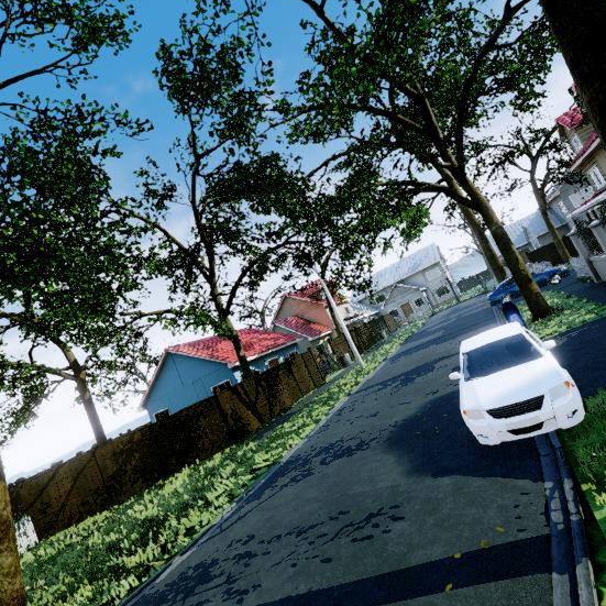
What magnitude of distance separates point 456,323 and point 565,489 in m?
22.0

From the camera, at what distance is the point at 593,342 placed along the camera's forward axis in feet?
27.7

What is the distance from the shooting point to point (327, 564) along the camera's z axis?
4.71 metres

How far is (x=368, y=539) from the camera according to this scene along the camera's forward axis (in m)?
4.86

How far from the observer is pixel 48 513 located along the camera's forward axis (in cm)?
1366

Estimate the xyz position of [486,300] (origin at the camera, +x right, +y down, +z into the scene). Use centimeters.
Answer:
(1653, -13, 3190)

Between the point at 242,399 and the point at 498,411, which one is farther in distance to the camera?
the point at 242,399

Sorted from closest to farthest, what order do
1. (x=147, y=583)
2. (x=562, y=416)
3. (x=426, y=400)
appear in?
(x=562, y=416) < (x=147, y=583) < (x=426, y=400)

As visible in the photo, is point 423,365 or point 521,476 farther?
point 423,365

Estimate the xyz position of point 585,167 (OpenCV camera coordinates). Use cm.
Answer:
(1881, -895, 2380)

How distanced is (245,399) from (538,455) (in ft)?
46.4

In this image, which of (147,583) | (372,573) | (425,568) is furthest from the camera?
(147,583)

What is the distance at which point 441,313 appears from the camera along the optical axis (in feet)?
132

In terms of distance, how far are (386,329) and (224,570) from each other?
127ft

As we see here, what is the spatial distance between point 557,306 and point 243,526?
47.6ft

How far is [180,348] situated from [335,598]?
25043 millimetres

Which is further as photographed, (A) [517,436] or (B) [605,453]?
(A) [517,436]

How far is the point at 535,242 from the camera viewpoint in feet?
143

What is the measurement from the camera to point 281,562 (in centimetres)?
524

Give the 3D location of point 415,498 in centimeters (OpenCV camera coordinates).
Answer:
(172, 301, 536)

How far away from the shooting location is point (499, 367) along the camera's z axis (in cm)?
653

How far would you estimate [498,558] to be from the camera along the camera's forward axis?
362 centimetres

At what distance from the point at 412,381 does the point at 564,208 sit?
36.2 m
